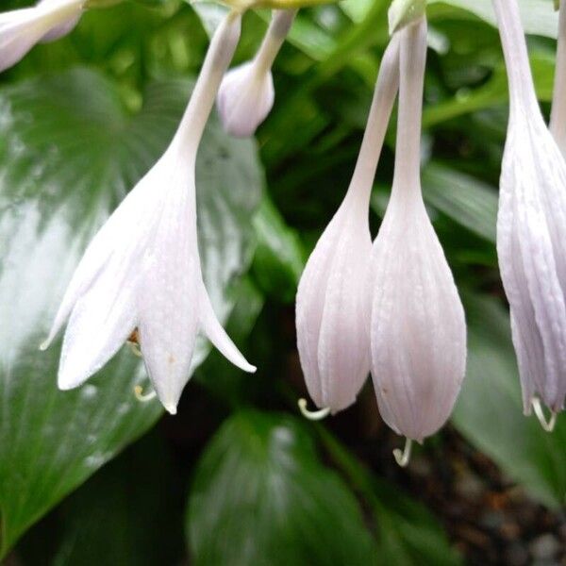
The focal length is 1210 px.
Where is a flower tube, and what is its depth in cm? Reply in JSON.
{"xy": [412, 282], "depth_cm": 13.5}
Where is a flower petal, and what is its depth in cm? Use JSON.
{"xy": [220, 333], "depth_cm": 14.6}
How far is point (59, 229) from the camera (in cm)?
18.9
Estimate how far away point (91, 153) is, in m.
0.210
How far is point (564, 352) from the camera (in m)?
0.129
